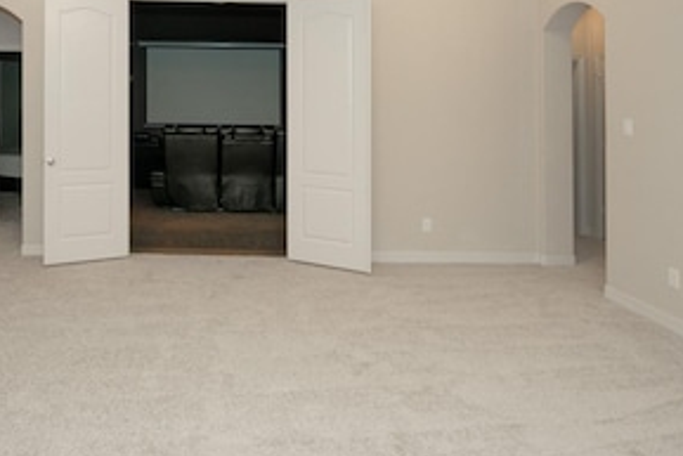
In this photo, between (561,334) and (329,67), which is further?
(329,67)

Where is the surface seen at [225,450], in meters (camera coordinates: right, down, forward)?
(-0.49, 0.84, 2.30)

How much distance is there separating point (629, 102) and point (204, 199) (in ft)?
13.3

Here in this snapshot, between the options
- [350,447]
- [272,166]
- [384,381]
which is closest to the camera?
[350,447]

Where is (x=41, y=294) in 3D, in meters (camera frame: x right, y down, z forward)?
(-2.17, 0.47, 3.77)

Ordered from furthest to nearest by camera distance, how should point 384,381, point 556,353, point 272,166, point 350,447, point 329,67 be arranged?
point 272,166, point 329,67, point 556,353, point 384,381, point 350,447

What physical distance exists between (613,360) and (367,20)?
2820mm

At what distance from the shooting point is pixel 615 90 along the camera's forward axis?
171 inches

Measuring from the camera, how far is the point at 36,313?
11.3ft

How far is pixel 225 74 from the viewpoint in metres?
8.54

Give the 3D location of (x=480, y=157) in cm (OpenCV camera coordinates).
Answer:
(113, -68, 529)

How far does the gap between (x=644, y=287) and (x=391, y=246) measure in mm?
1802

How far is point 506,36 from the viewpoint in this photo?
5.14m

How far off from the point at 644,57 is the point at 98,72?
399 cm

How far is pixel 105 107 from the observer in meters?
4.41

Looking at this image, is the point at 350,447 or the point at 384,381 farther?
the point at 384,381

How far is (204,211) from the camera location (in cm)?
624

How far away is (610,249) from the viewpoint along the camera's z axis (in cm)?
456

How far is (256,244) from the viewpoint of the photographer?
5.33 metres

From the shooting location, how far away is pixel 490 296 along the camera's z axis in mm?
4445

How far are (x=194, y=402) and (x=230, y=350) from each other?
58 cm

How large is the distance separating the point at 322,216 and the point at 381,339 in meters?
1.59
